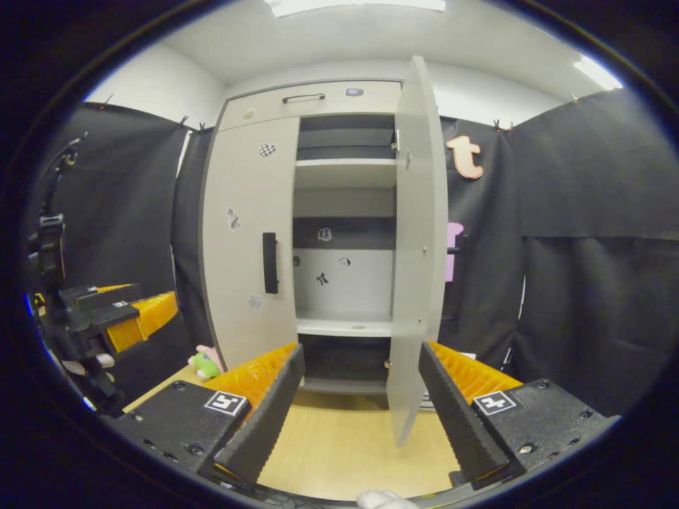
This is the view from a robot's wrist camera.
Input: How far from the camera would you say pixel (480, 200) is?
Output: Roughly 93.0 centimetres.
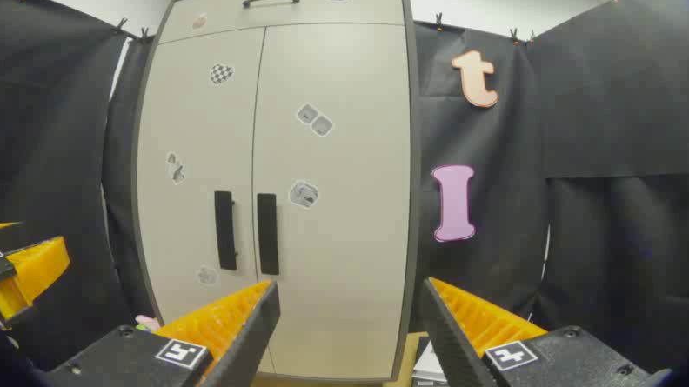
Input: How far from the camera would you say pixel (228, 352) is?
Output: Roughly 8.1 centimetres.
